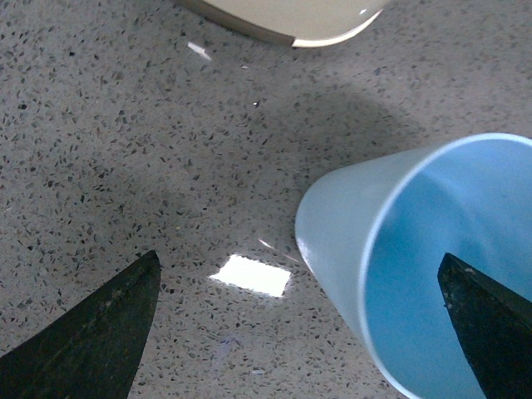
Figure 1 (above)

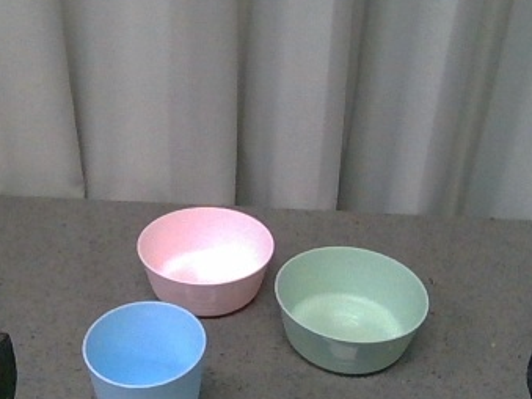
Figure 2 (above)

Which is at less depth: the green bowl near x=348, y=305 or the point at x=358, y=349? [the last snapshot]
The point at x=358, y=349
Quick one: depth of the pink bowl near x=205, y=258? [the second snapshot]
Approx. 597 mm
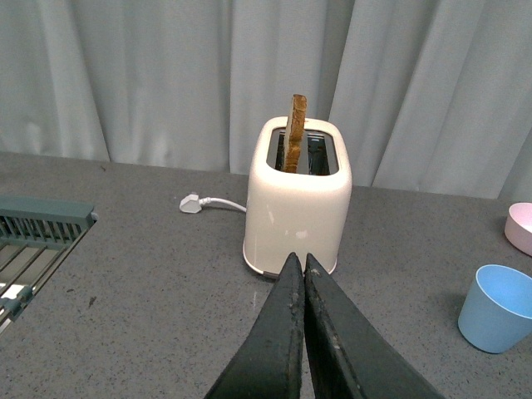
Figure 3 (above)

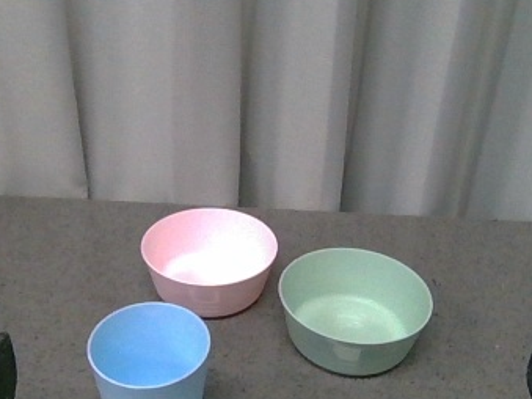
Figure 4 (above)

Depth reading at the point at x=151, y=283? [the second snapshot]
Approx. 567 mm
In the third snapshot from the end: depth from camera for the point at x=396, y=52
Approx. 649 mm
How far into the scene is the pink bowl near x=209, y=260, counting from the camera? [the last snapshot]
Approx. 596 mm
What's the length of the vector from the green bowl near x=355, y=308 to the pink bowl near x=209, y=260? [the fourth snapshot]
Approx. 145 mm
